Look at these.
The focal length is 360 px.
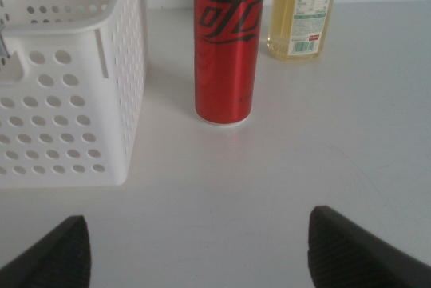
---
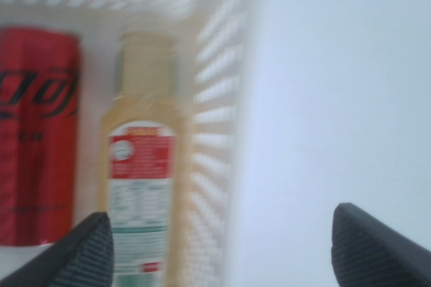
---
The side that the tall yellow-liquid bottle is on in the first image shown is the right.
